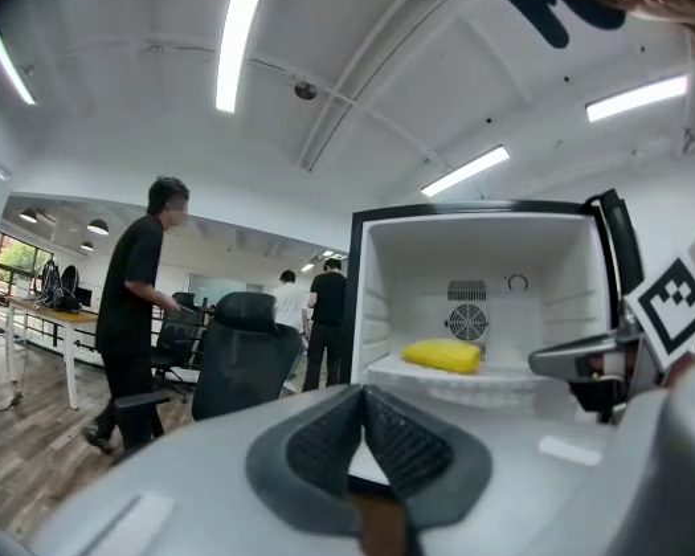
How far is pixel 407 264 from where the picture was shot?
1.528ft

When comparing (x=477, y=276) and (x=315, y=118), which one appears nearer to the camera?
(x=477, y=276)

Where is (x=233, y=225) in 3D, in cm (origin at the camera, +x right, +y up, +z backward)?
(-156.9, 72.8, -253.4)

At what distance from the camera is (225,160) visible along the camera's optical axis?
244.7 centimetres

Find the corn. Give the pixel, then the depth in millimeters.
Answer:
[442, 354], 290 millimeters

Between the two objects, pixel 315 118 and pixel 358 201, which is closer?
pixel 315 118

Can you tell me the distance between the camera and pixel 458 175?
6.880 feet

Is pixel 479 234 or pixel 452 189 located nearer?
pixel 479 234

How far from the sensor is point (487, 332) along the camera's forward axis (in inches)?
14.85

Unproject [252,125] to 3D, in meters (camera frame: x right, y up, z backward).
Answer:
(-1.358, 2.166, -2.314)

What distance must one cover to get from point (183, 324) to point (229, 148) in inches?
98.12

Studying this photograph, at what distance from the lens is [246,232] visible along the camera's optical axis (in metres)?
2.72

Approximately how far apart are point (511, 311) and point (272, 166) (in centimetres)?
338.9

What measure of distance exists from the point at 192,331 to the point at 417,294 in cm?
245.8

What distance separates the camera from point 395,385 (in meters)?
0.29

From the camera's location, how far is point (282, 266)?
4827 millimetres

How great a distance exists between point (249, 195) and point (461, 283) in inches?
118.71

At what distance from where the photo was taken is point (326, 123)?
2238mm
